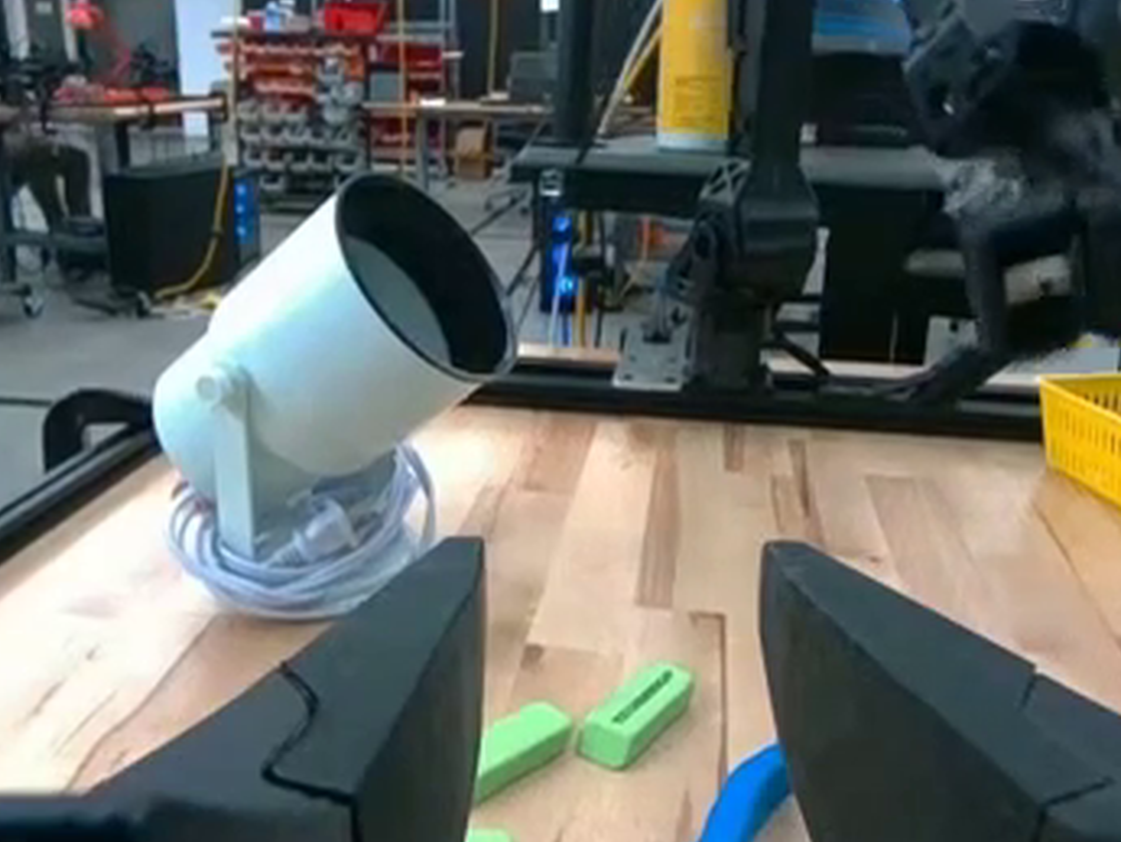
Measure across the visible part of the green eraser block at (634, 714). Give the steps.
Physical size ≈ 3.9 cm
Edges: (591, 759), (680, 669)
Size in the image = √((680 - 591)² + (759 - 669)²) = 127 px
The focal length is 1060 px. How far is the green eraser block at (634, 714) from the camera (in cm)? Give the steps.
Depth = focal length × physical size / size in the image = 1060 × 3.9 / 127 = 32.6 cm
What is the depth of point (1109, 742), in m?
0.06
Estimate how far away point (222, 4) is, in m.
3.78
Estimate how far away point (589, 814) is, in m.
0.29
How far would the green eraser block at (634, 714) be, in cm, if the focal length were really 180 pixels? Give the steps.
Depth = focal length × physical size / size in the image = 180 × 3.9 / 127 = 5.5 cm
